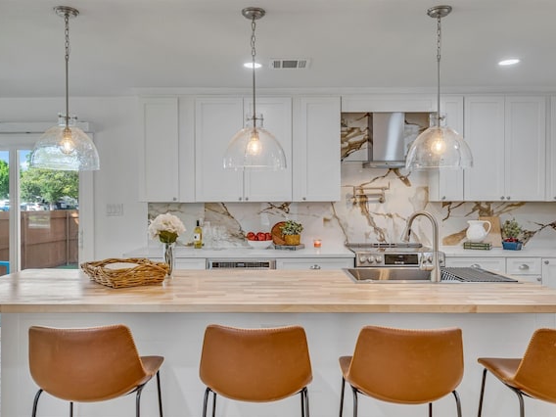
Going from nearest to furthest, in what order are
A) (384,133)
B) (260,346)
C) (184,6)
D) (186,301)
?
(260,346)
(186,301)
(184,6)
(384,133)

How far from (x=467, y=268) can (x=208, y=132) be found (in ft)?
8.46

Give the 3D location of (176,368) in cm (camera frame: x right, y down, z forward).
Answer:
(-52, 82, 214)

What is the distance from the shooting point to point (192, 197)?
13.5ft

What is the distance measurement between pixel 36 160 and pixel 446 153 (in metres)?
2.33

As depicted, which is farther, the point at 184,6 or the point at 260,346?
the point at 184,6

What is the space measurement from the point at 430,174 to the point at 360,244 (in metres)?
1.04

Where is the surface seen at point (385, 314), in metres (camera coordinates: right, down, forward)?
(0.54, 0.54, 2.13)

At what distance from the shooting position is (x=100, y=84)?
3.94m

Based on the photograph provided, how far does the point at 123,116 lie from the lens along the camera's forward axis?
4407mm

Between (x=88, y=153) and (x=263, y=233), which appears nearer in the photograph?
(x=88, y=153)

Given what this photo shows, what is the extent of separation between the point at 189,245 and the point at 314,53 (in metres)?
2.32

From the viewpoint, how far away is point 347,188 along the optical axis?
4.46m

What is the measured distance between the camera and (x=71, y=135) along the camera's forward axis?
93.5 inches

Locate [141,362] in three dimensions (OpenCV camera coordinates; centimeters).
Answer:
(-57, 65, 176)

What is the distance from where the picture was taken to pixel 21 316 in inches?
83.2

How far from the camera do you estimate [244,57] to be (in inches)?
127

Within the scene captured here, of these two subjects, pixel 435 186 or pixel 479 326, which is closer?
pixel 479 326

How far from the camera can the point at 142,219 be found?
4.42 metres

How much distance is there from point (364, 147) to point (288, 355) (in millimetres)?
3150

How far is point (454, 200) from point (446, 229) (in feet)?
1.40

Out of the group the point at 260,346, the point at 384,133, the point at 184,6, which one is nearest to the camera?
the point at 260,346

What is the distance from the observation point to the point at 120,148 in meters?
4.41
